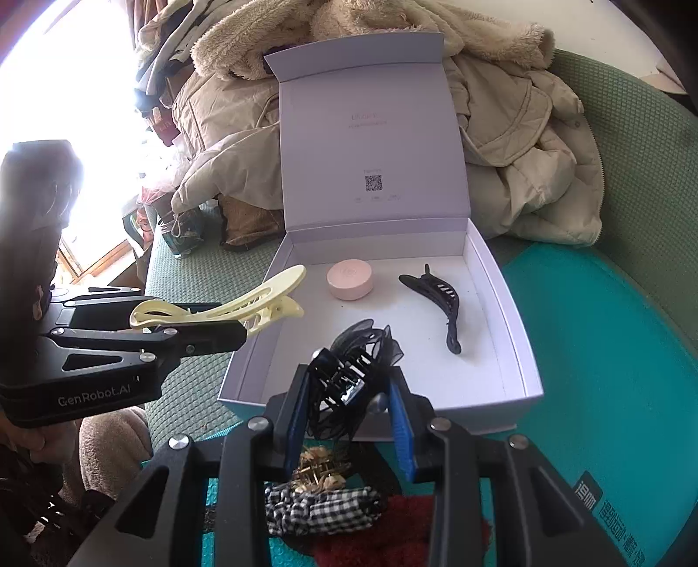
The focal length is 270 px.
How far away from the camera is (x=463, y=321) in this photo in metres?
0.25

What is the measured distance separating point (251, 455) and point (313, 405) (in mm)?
48

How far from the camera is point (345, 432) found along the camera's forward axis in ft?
0.34

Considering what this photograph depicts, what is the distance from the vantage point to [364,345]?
0.12 metres

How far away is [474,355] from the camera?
0.728 feet

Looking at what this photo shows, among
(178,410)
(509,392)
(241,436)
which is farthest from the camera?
(178,410)

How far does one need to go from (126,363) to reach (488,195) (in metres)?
0.38

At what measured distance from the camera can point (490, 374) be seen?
20.6 centimetres

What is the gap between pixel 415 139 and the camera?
0.27 metres

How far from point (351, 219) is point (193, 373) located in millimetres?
257

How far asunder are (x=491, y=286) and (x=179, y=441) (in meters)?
0.26

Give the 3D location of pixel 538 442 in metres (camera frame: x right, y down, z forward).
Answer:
(0.159, 0.117, 0.157)

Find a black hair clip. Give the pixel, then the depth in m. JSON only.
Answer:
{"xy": [441, 301], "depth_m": 0.255}

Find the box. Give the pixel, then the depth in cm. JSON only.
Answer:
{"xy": [519, 349], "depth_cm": 17.0}

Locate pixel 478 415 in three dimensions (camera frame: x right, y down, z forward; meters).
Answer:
(0.085, 0.074, 0.148)

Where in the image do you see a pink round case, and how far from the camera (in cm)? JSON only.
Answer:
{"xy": [350, 279], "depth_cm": 28.8}

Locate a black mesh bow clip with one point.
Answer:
(358, 358)

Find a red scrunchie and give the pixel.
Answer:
(393,532)

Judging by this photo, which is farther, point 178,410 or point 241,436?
point 178,410

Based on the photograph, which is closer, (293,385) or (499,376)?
(293,385)

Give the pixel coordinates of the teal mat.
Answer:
[611, 349]

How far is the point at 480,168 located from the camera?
11.43 inches

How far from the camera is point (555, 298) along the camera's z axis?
24.8cm
